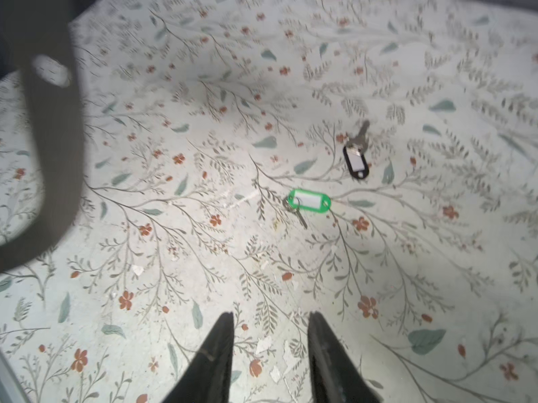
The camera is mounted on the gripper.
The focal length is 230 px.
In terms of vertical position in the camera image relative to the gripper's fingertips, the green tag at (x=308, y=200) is further up.
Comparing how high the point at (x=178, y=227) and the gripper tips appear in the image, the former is higher.
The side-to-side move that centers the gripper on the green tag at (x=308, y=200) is 4.5 cm to the right.
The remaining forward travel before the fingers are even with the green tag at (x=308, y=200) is 16.6 cm.
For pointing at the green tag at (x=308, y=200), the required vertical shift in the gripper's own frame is down.
